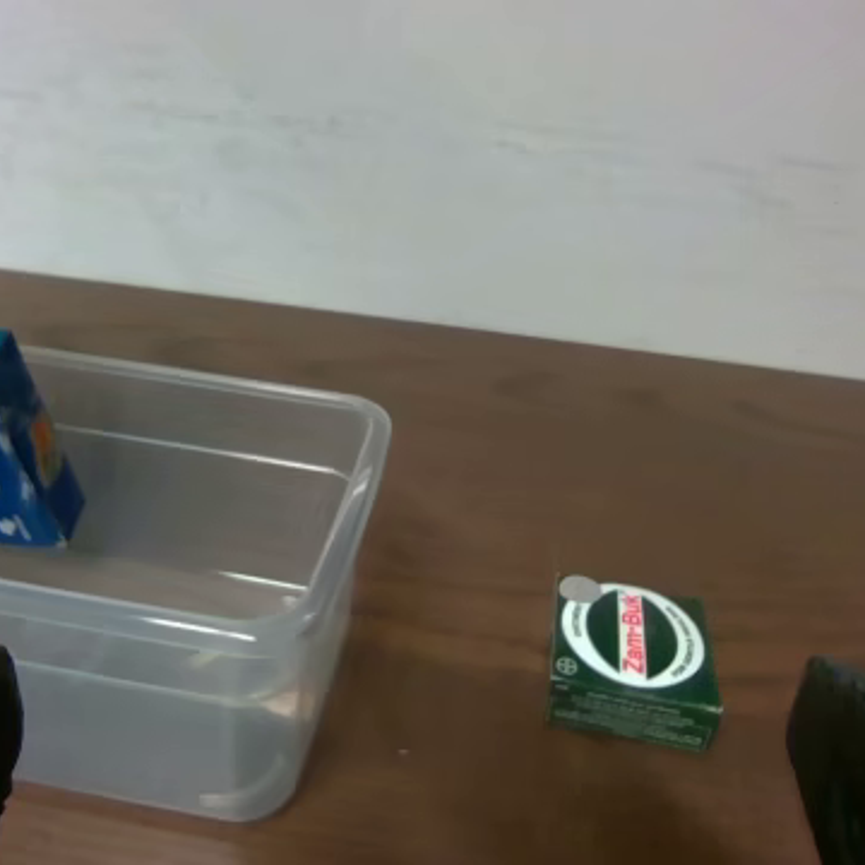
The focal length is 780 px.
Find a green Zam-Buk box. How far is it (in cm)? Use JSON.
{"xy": [633, 671], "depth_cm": 29.1}
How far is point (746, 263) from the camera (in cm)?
55.7
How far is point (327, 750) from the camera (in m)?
0.283
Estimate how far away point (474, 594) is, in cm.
35.9
